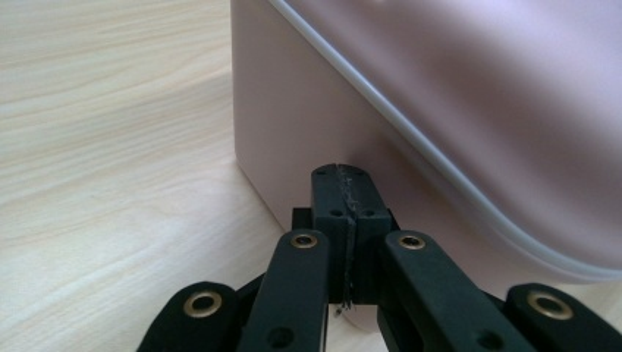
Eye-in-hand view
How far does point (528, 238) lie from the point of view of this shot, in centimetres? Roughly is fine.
7 centimetres
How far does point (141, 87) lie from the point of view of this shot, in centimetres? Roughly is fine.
24 centimetres
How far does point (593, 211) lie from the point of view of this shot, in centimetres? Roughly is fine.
7 centimetres
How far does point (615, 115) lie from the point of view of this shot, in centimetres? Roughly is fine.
6 centimetres
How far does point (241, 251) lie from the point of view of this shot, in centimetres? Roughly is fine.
18 centimetres
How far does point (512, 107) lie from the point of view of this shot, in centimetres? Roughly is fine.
7 centimetres
